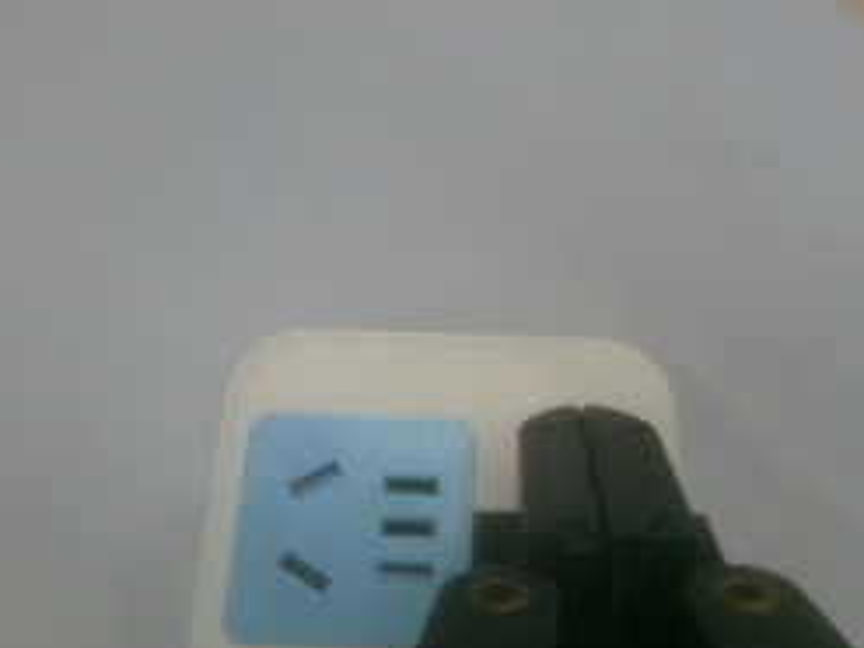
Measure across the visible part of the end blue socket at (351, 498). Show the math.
Physical size ≈ 3.5 cm
Edges: (344, 646), (355, 415)
Apparent size = √((355 − 344)² + (646 − 415)²) = 231 px
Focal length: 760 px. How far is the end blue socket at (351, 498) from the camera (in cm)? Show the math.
Distance = focal length × physical size / apparent size = 760 × 3.5 / 231 = 11.5 cm
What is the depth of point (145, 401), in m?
0.15
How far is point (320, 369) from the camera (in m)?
0.12
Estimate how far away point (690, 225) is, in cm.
16.9
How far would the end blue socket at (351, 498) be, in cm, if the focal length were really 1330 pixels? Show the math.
Distance = focal length × physical size / apparent size = 1330 × 3.5 / 231 = 20.2 cm
